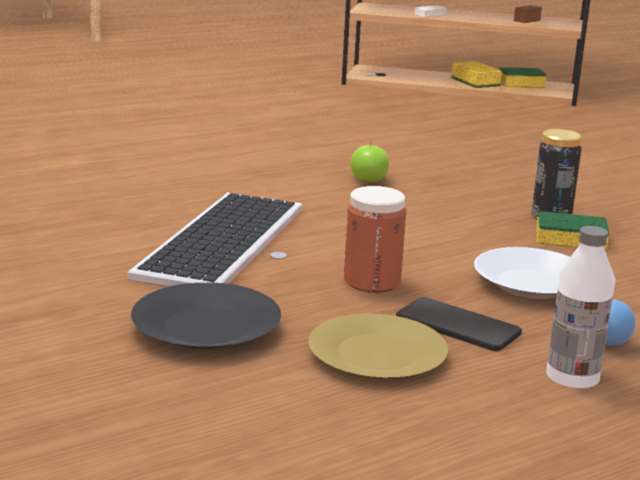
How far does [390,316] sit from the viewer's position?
1335 millimetres

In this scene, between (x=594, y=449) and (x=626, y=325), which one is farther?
(x=626, y=325)

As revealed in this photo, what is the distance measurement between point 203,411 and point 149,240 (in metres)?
0.499

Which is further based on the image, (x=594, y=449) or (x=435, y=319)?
(x=435, y=319)

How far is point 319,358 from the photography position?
1222 mm

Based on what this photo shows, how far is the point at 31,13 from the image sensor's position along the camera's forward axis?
3.283 m

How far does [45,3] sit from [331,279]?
2071 mm

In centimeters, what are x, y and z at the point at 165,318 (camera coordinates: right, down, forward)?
(-19.1, 9.7, 132.4)

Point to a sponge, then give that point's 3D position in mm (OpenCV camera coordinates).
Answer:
[565,228], at (371, -17, 1620)

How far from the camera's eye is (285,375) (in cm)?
121.2

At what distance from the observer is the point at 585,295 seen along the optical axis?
117.5 centimetres

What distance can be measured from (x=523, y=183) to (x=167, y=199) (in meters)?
0.636

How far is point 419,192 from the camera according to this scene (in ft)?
6.039

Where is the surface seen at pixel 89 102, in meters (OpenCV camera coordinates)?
(-0.497, -0.297, 2.310)

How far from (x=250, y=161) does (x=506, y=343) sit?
79.9 cm

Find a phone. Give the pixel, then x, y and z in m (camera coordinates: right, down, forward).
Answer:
(461, 323), at (0.177, 0.105, 1.341)

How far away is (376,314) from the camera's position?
133.9 cm

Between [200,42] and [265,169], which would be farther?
[200,42]

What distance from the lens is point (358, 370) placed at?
1204 mm
